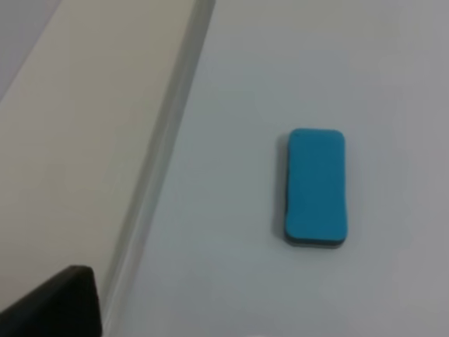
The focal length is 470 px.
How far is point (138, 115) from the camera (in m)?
0.488
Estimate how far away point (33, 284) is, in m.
0.385
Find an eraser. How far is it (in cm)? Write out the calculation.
Position in the image: (314, 187)
Edges: (285, 187), (345, 187)
Span in pixels = 345 − 285 = 60 px
Physical span ≈ 5.2 cm
Depth = focal length × physical span ÷ span in pixels = 470 × 5.2 ÷ 60 = 40.7 cm
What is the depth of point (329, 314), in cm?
36.5
